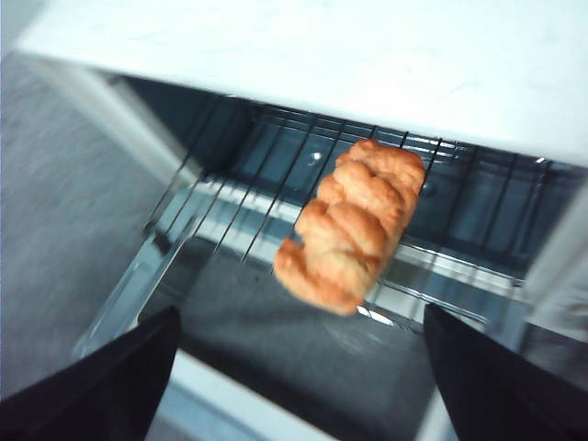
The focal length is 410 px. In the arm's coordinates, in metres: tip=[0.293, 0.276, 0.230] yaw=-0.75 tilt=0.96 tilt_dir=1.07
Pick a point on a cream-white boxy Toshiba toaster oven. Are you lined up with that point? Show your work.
Cream-white boxy Toshiba toaster oven: pixel (186, 96)
Where the gripper would land, going straight down: (393, 409)
Gap right in the picture: about -0.123 m
Gap up in the picture: about 0.214 m
Picture right, in the arm's axes = (cos(yaw), sin(yaw)) = (cos(-0.75), sin(-0.75)) = (0.732, -0.682)
Picture up, in the arm's axes = (-sin(yaw), cos(yaw)) = (0.682, 0.732)
Move = gap right * picture right + gap up * picture up = -0.123 * (0.732, -0.682) + 0.214 * (0.682, 0.732) = (0.056, 0.241) m
New position = tip + move = (0.293, 0.276) + (0.056, 0.241) = (0.349, 0.517) m
Length of the move = sqrt(0.056^2 + 0.241^2) = 0.247 m
Lined up (within 0.02 m)? 0.247 >= 0.02, so no
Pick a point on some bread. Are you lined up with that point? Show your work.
Bread: pixel (350, 229)
Where the gripper would land, going straight down: (393, 409)
Gap right in the picture: about 0.002 m
Gap up in the picture: about 0.068 m
Picture right, in the arm's axes = (cos(yaw), sin(yaw)) = (cos(-0.75), sin(-0.75)) = (0.732, -0.682)
Picture up, in the arm's axes = (-sin(yaw), cos(yaw)) = (0.682, 0.732)
Move = gap right * picture right + gap up * picture up = 0.002 * (0.732, -0.682) + 0.068 * (0.682, 0.732) = (0.048, 0.048) m
New position = tip + move = (0.293, 0.276) + (0.048, 0.048) = (0.341, 0.324) m
Length of the move = sqrt(0.048^2 + 0.048^2) = 0.068 m
Lined up (within 0.02 m)? 0.068 >= 0.02, so no
